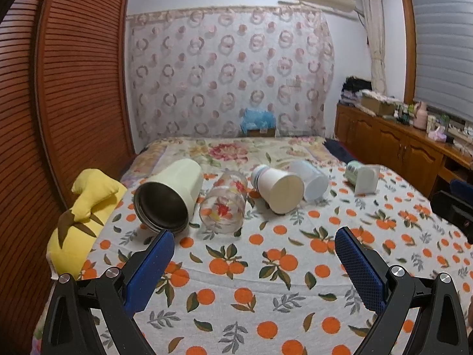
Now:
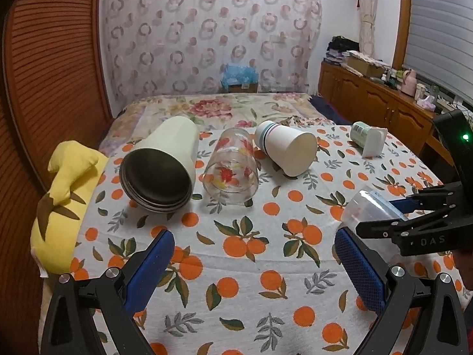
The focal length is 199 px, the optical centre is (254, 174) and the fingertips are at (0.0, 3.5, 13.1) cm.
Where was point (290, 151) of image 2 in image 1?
[274, 191]
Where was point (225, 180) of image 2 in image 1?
[221, 214]
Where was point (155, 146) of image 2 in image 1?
[162, 181]
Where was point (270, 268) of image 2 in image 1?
[244, 286]
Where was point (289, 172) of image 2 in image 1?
[276, 209]
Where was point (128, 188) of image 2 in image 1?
[140, 213]
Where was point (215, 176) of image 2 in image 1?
[213, 210]
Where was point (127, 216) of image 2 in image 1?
[137, 235]
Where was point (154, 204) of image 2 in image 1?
[159, 227]
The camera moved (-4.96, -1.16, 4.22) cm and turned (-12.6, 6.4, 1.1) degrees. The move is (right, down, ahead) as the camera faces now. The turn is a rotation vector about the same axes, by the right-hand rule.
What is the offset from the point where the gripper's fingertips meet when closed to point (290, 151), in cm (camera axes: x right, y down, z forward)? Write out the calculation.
Match in image 1: (274, 191)
Lens distortion: small
Without the rotation = (274, 191) rotated by (12.6, -6.4, -1.1) degrees = (252, 147)
Parallax in x = 252 - 290 = -38 px
Pixels from centre = 252 - 254 = -2 px
Depth = (focal length * move right - pixels from centre * move ahead) / parallax = (199 * (-4.96) - (-2) * 4.22) / (-38) = (-987.04 - (-8.44)) / (-38) = -978.6 / (-38) = 25.8 cm
Right of the camera ~ 4.8 cm
Down from the camera ~ -2.9 cm
Offset = (right, down, depth) - fingertips = (4.8, -2.9, 25.8) - (0.0, 3.5, 13.1) = (4.8, -6.4, 12.7) cm
Would closing now pinch that exact spot? no
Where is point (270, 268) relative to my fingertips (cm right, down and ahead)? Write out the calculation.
Match in image 1: (244, 286)
Lens distortion: noticeable, but triangulation still works here
Without the rotation = (244, 286) rotated by (12.6, -6.4, -1.1) degrees = (225, 235)
Parallax in x = 225 - 270 = -45 px
Pixels from centre = 225 - 254 = -29 px
Depth = (focal length * move right - pixels from centre * move ahead) / parallax = (199 * (-4.96) - (-29) * 4.22) / (-45) = (-987.04 - (-122.38)) / (-45) = -864.66 / (-45) = 19.2 cm
Right of the camera ~ 1.6 cm
Down from the camera ~ 10.0 cm
Offset = (right, down, depth) - fingertips = (1.6, 10.0, 19.2) - (0.0, 3.5, 13.1) = (1.6, 6.5, 6.1) cm
Would closing now pinch that exact spot? no
